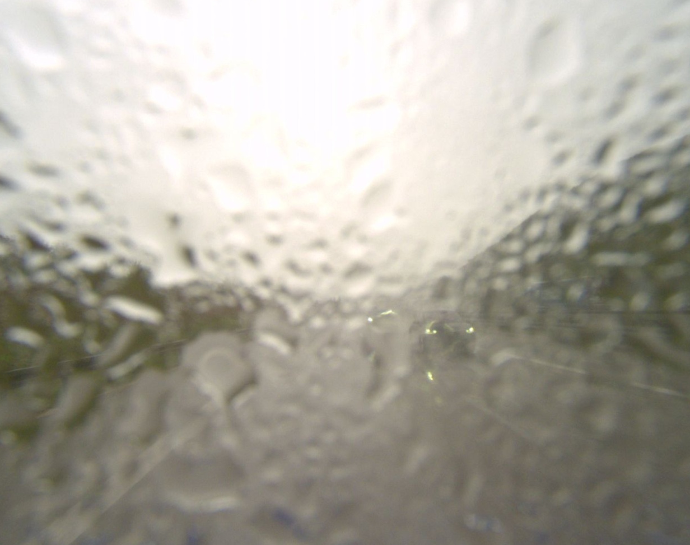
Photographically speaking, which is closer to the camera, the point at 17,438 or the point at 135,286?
the point at 17,438

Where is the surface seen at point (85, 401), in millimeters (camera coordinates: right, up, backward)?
(-5265, -2622, -9842)

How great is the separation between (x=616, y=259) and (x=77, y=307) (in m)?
74.2

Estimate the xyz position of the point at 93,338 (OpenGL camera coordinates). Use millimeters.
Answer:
(-10178, -2703, -19857)

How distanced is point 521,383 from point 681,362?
8500 millimetres

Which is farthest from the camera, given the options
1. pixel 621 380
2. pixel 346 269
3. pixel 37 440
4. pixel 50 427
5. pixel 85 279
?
pixel 85 279

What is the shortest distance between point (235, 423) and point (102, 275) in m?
26.5

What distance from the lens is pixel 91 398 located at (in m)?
10.2

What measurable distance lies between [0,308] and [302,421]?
14925 mm

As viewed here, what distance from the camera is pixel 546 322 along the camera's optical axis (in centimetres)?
2704

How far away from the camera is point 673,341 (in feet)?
54.3

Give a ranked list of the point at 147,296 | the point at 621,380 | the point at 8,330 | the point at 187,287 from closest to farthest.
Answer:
the point at 621,380 < the point at 8,330 < the point at 147,296 < the point at 187,287

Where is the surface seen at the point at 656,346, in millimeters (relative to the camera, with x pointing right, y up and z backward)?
(10085, -2499, -17004)

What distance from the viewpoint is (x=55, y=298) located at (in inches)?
875

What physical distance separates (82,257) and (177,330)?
6.90 meters

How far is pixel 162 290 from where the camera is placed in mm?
40369

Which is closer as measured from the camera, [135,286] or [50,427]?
[50,427]

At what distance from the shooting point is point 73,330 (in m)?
19.5

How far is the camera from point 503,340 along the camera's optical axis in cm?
1211

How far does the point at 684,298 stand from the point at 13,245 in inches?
2179

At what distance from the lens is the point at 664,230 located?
261 feet

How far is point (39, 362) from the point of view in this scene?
584 inches

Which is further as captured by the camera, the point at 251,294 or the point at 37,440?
the point at 251,294
